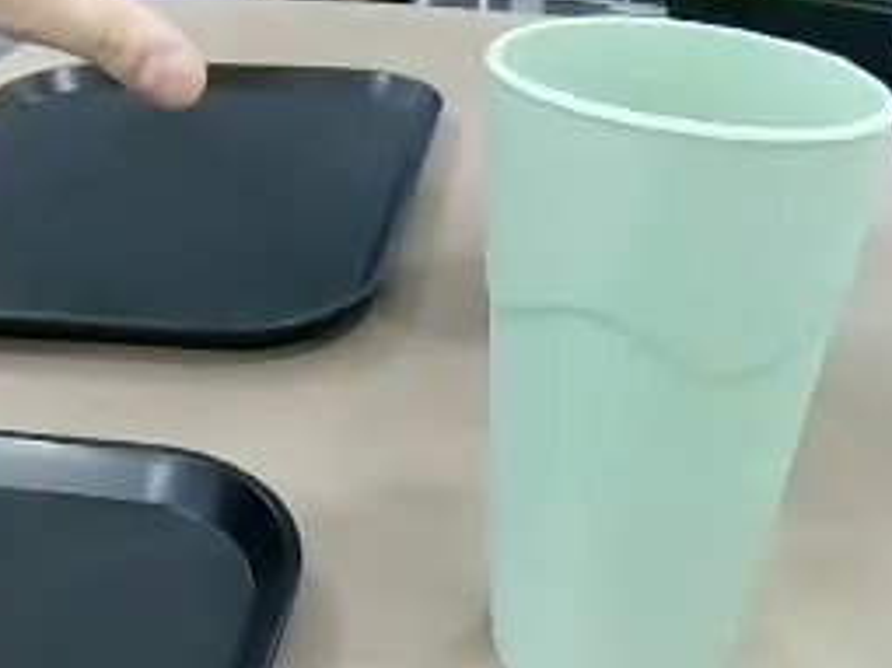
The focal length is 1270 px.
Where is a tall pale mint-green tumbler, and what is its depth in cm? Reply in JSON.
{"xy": [683, 173], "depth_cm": 22.5}
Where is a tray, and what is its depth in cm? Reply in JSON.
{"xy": [78, 215], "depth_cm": 54.7}
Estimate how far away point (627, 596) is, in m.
0.294
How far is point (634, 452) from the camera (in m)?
0.268
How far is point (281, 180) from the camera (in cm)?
59.4
